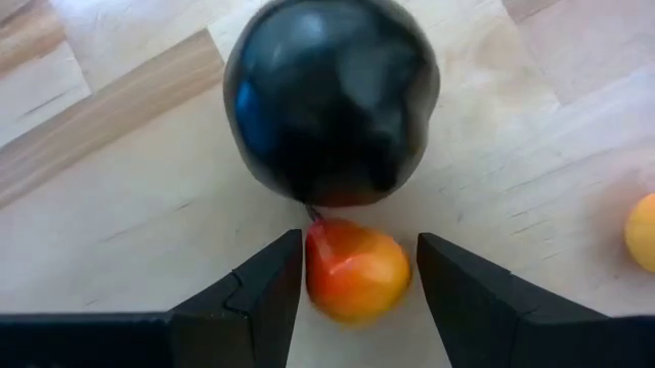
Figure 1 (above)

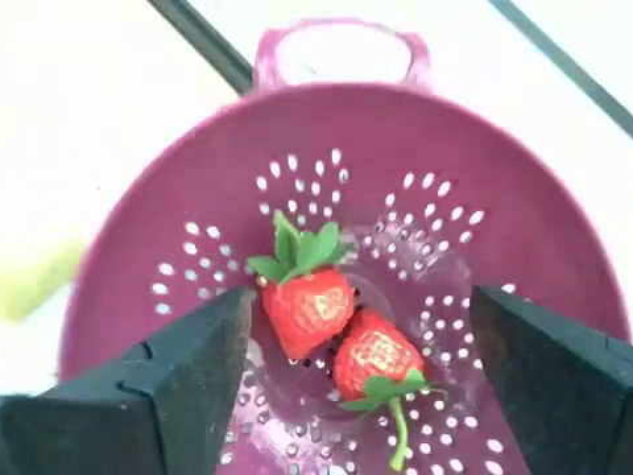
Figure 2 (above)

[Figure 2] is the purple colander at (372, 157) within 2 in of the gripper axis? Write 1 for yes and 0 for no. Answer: 1
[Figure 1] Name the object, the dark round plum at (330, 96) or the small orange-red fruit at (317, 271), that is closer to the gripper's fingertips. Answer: the small orange-red fruit
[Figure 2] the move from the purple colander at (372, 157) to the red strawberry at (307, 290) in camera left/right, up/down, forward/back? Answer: left 0.9 in / down 1.9 in / forward 0.0 in
